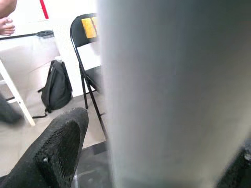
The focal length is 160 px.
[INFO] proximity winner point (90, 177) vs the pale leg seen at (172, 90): The pale leg seen at (172, 90)
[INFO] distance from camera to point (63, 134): 6.9 cm
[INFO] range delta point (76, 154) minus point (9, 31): -69.5 cm
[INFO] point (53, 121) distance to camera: 7.7 cm
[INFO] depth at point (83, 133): 8.4 cm
